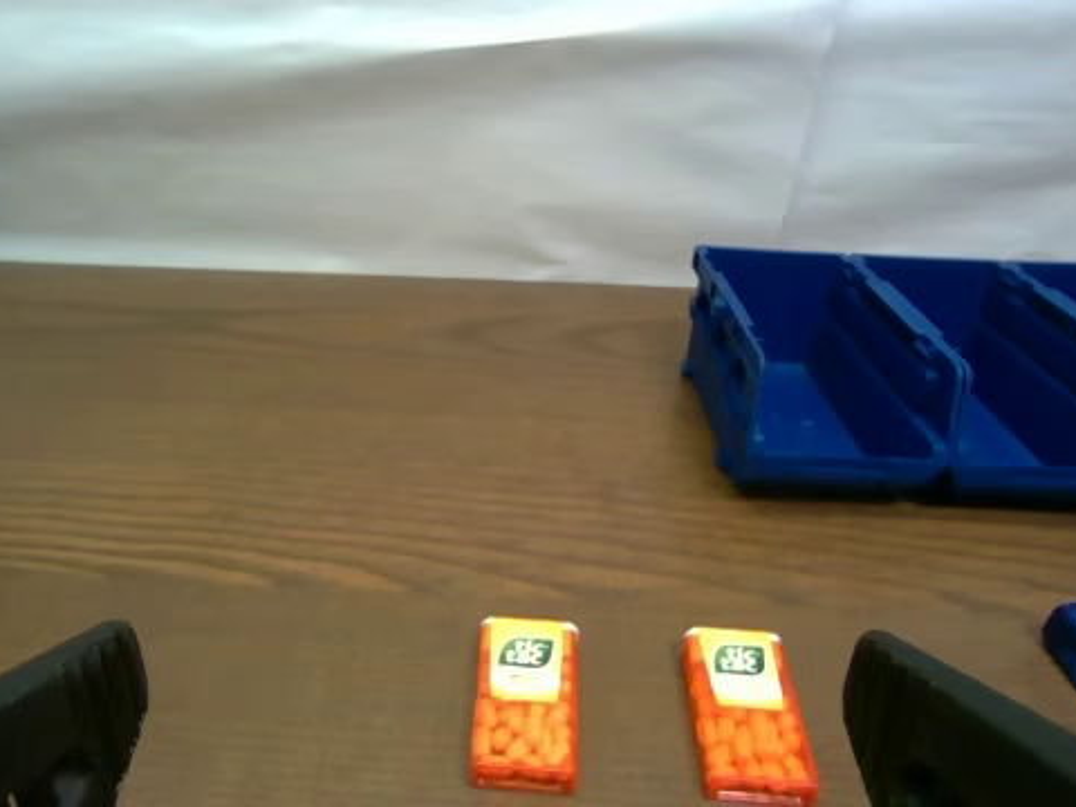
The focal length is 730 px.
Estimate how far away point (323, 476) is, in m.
0.384
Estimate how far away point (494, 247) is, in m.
0.583
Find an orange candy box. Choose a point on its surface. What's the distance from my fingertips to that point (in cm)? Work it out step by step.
Where the fingertips would meet: at (481, 674), depth ≈ 9.6 cm
Orange candy box: at (527, 727), depth ≈ 25.4 cm
Ahead = object depth - fingertip depth = 25.4 - 9.6 = 15.8 cm
Right of the fingertips ≈ 1.7 cm
Down from the fingertips ≈ 7.7 cm
Distance = √(ahead² + right² + down²) = √(15.8² + 1.7² + 7.7²) = 17.7 cm
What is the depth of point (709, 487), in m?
0.384
